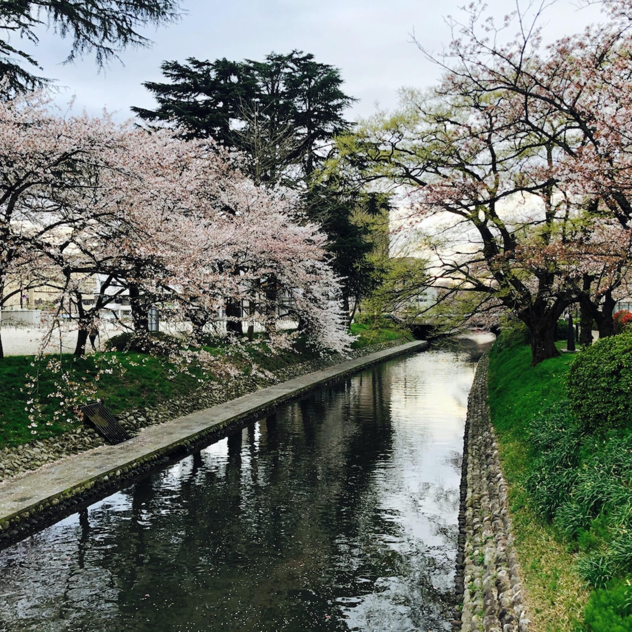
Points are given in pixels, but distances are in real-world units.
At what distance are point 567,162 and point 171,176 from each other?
1196 centimetres

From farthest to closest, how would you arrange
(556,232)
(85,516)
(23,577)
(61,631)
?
(556,232) > (85,516) > (23,577) > (61,631)

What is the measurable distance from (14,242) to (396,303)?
10.5m

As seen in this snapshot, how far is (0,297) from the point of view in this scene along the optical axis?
47.7ft

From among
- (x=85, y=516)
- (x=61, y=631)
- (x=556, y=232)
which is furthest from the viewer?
(x=556, y=232)

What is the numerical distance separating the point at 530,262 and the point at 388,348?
3684cm

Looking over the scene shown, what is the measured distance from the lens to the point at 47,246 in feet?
46.5

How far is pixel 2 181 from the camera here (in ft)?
46.5

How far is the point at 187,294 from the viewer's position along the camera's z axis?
53.2ft

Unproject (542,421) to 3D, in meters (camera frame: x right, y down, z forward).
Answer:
(4.43, 2.07, 11.09)

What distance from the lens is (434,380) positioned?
104 feet

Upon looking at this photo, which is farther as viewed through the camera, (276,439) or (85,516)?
(276,439)

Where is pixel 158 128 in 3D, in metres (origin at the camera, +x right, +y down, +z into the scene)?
(-8.14, -9.71, 29.27)

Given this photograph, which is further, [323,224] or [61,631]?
[323,224]

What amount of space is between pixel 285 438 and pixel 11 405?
7699 millimetres

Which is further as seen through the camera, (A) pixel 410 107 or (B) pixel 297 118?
(B) pixel 297 118

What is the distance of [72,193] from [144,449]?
727 centimetres

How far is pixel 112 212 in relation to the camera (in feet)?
46.6

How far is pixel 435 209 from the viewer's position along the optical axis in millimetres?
15578

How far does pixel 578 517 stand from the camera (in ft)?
22.4

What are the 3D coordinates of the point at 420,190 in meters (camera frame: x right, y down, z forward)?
(2.82, -3.40, 15.33)

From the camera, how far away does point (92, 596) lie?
7711 millimetres

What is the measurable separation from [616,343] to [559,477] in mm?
2490
